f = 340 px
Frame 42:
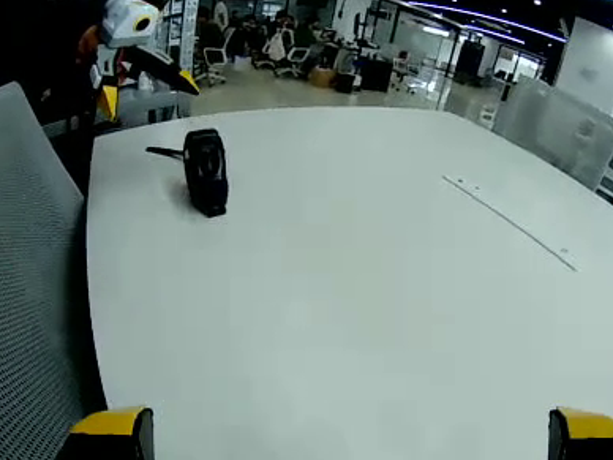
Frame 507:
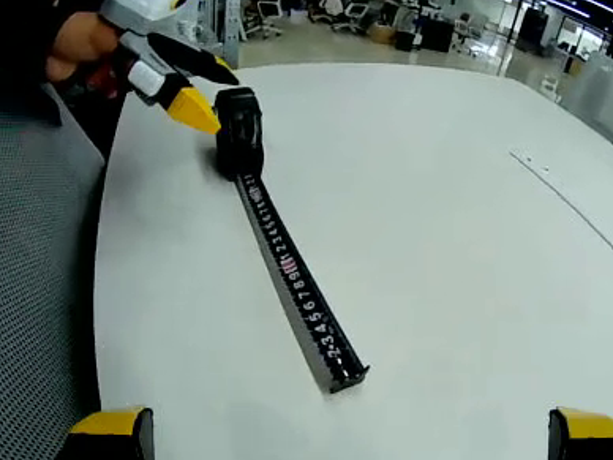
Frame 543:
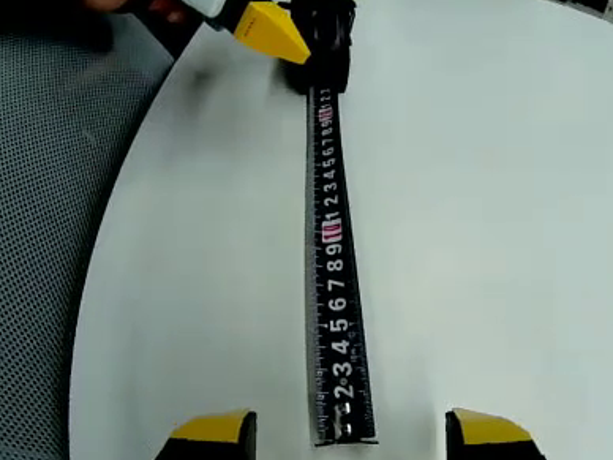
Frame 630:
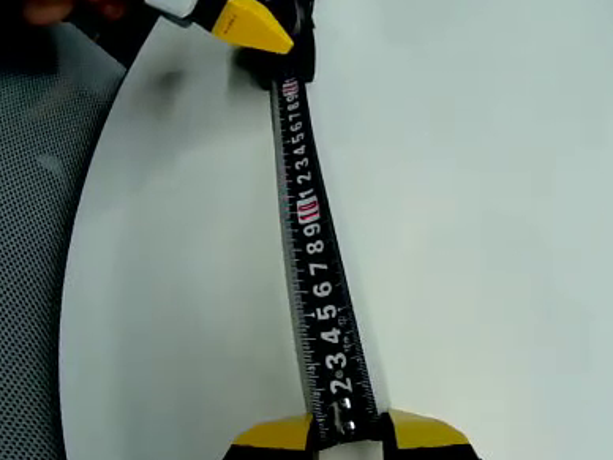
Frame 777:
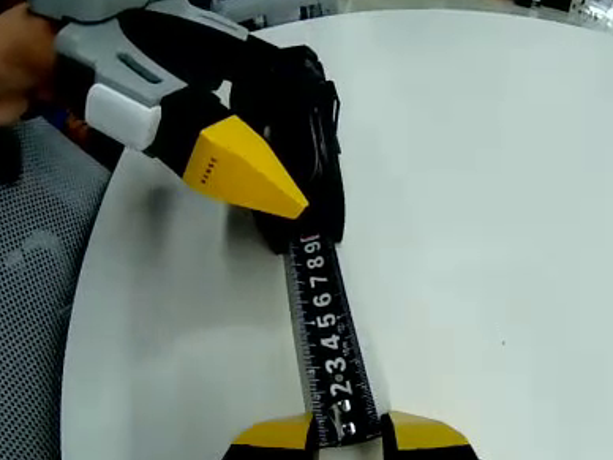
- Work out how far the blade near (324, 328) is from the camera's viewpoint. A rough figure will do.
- About 128 millimeters
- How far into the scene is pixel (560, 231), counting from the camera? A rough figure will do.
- About 152 millimeters
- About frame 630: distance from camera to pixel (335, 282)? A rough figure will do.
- About 136 millimeters
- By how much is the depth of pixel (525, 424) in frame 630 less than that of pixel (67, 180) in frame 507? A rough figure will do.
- 200 millimeters
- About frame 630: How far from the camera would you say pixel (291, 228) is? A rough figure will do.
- About 154 millimeters
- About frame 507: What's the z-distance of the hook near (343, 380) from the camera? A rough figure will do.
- About 185 millimeters
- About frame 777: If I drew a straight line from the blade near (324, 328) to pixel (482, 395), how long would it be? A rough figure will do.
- About 73 millimeters
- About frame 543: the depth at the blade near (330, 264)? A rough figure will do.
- About 158 millimeters
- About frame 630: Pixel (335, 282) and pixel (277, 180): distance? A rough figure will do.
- About 71 millimeters
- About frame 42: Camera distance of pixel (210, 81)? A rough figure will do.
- About 4088 millimeters
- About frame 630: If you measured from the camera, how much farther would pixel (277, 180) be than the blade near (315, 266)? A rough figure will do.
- About 39 millimeters
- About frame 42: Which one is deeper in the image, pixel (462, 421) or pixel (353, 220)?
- Pixel (353, 220)
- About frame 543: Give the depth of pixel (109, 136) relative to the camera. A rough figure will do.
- About 266 millimeters
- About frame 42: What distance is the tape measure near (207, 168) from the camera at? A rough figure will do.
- About 387 millimeters
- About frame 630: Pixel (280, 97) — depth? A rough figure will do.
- About 202 millimeters
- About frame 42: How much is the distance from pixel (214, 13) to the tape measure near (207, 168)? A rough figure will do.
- About 5083 millimeters
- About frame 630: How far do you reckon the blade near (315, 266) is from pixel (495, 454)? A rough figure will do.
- About 114 millimeters
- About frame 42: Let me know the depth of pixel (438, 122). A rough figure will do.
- About 1008 millimeters
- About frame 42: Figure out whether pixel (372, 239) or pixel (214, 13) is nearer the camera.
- Pixel (372, 239)
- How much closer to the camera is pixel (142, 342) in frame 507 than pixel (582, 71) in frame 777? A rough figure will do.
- 68 millimeters
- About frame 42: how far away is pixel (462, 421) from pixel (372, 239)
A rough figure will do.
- About 237 millimeters
